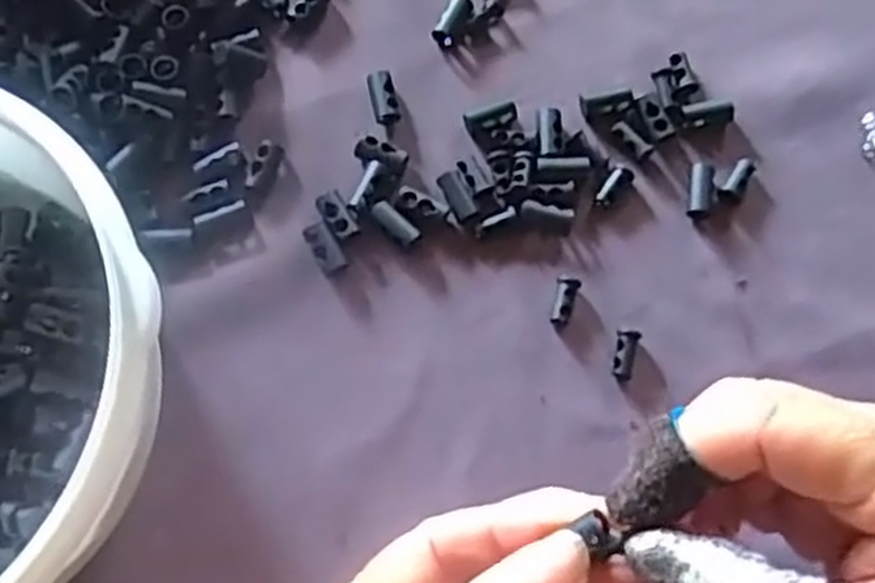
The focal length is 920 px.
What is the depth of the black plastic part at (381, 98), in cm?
33.1
